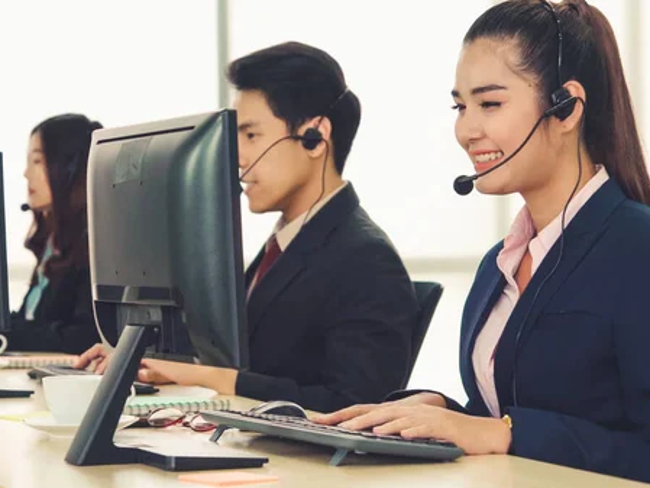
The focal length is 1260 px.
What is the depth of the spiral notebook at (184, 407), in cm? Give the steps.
Endpoints: (125, 407), (230, 407)
Physical size ≈ 17.6 cm
Size in the image = 230 - 125 = 105 px
Depth = focal length * physical size / size in the image = 1260 * 17.6 / 105 = 211.2 cm
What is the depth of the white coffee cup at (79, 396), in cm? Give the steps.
Endpoints: (44, 396), (132, 394)
Physical size ≈ 12.8 cm
Size in the image = sqrt((132 - 44)^2 + (396 - 394)^2) = 88 px
Depth = focal length * physical size / size in the image = 1260 * 12.8 / 88 = 183.3 cm
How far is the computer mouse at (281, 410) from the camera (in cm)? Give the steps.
Endpoints: (249, 410), (307, 416)
Physical size ≈ 8.6 cm
Size in the image = sqrt((307 - 249)^2 + (416 - 410)^2) = 58 px
Depth = focal length * physical size / size in the image = 1260 * 8.6 / 58 = 186.8 cm
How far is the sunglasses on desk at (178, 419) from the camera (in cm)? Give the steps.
Endpoints: (142, 418), (215, 425)
Physical size ≈ 11.6 cm
Size in the image = sqrt((215 - 142)^2 + (425 - 418)^2) = 73 px
Depth = focal length * physical size / size in the image = 1260 * 11.6 / 73 = 200.2 cm
